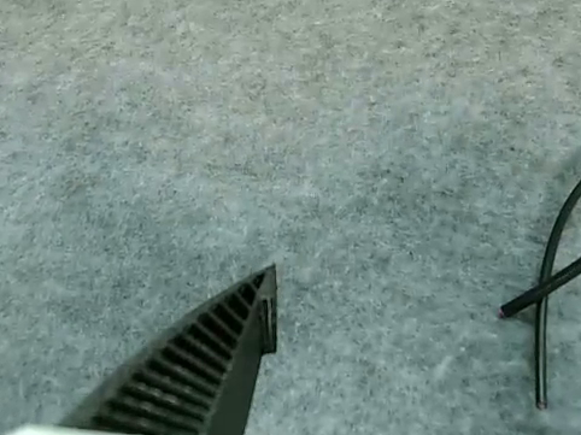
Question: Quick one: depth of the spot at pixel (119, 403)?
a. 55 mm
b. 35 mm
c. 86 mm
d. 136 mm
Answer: c

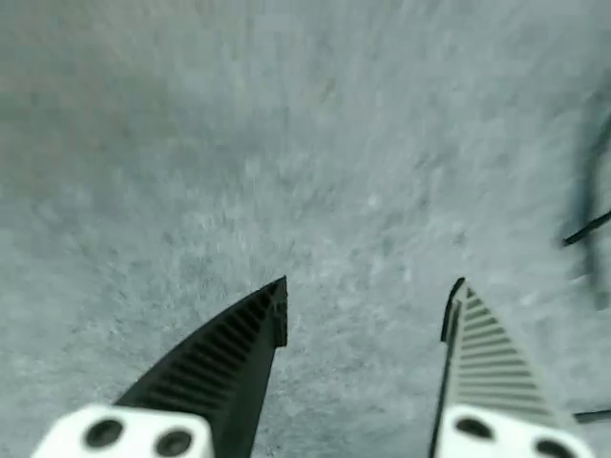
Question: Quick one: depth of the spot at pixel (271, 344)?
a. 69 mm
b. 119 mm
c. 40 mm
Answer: b

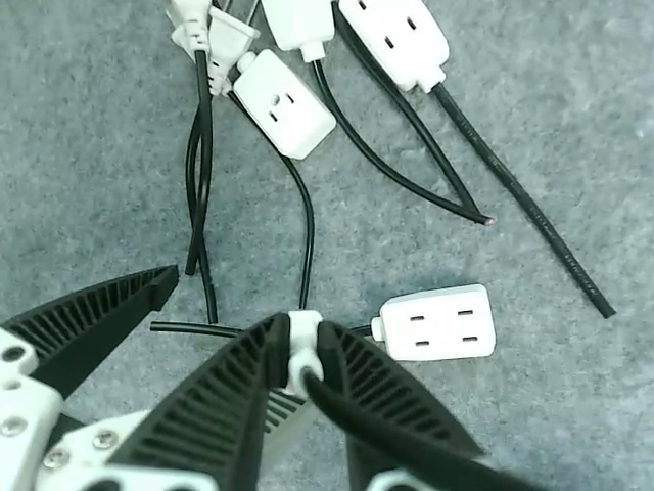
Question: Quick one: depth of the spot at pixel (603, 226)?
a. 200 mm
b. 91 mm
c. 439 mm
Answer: a

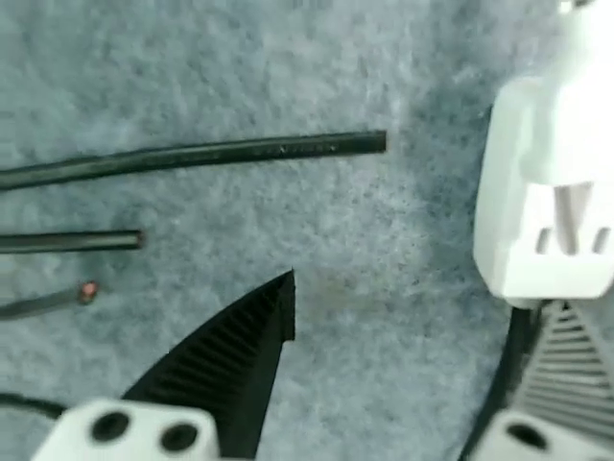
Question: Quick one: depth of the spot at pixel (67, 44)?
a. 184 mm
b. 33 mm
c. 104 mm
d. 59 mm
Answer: c

